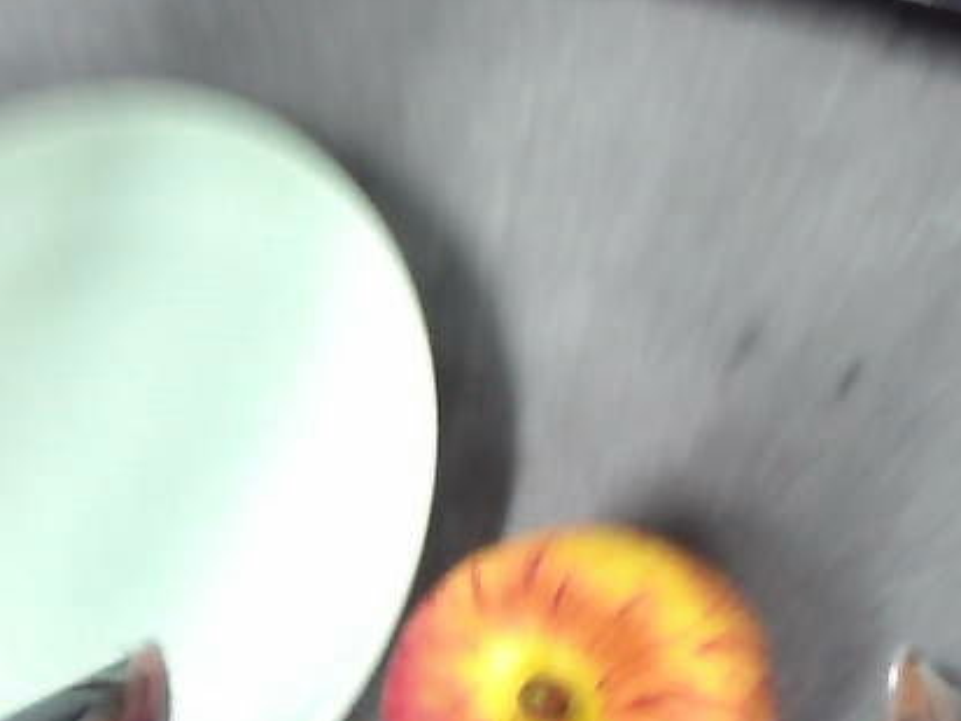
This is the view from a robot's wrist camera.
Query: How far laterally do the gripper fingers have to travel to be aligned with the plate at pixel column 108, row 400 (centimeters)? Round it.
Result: Left by 11 cm
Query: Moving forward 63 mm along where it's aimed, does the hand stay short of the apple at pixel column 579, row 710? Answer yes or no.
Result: No
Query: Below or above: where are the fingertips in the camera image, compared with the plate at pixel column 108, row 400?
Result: Below
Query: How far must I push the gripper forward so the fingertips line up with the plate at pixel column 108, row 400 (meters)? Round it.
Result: 0.15 m
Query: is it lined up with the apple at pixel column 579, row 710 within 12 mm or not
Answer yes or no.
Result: No
